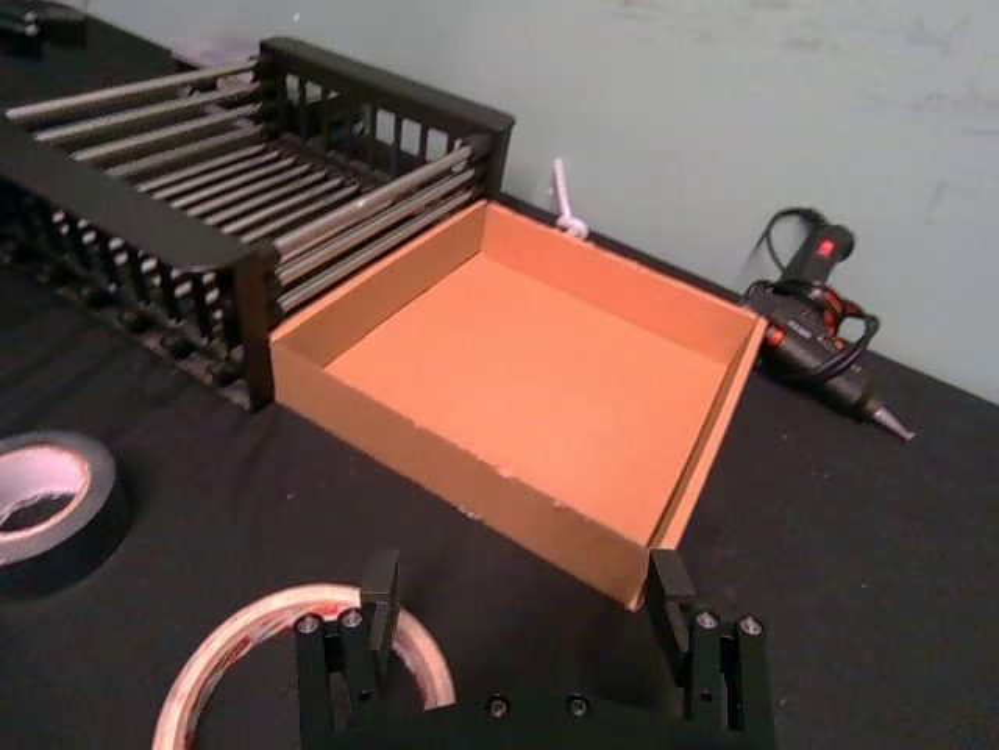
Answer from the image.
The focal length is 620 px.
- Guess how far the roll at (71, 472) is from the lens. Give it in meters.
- It's 0.240 m away.
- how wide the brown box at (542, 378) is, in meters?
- I'd put it at 0.202 m.
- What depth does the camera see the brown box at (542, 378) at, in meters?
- The depth is 0.351 m.
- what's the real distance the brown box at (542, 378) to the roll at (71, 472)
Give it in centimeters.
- Straight line: 22.5 cm.
